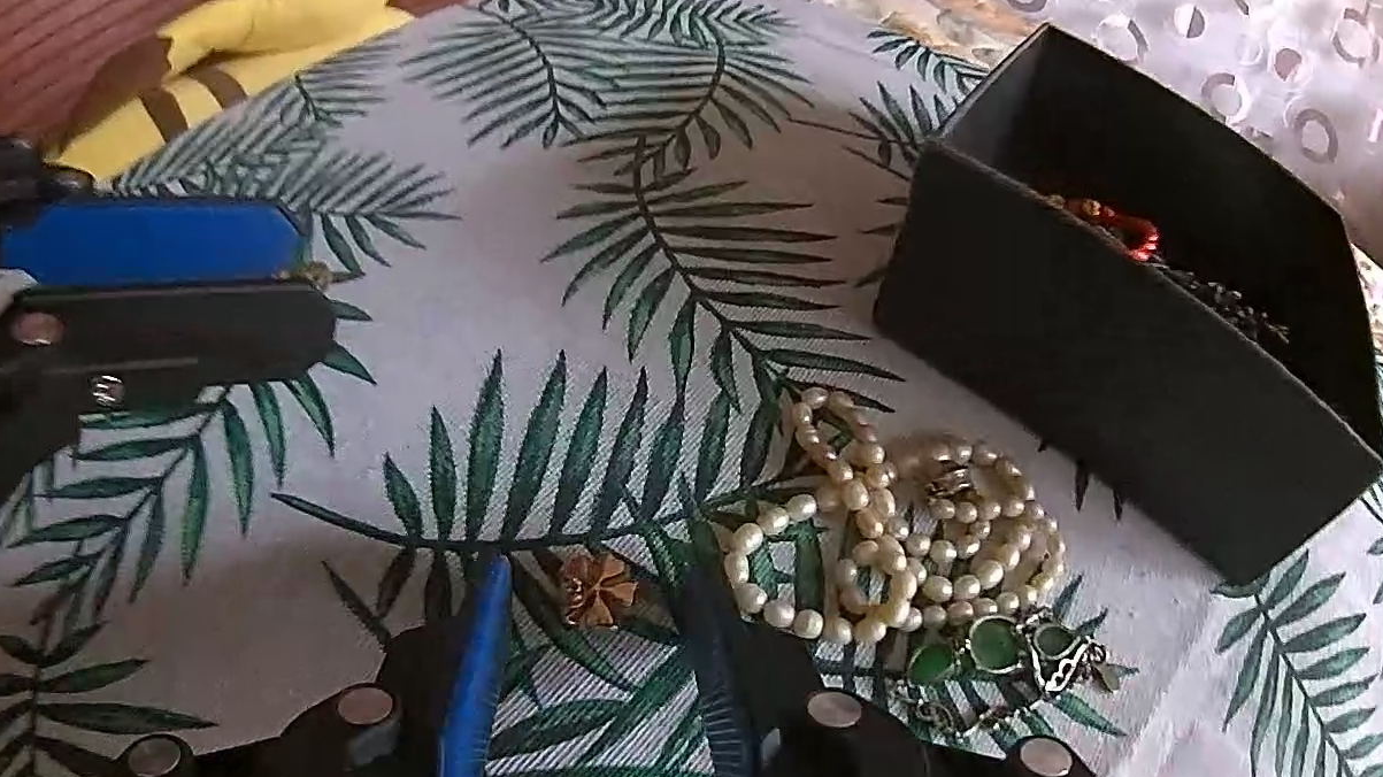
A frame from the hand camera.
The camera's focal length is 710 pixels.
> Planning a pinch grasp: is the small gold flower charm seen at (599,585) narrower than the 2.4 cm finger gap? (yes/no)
yes
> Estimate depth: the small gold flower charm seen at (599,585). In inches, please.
approx. 5.1 in
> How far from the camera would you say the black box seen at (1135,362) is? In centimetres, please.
approx. 11.5 cm
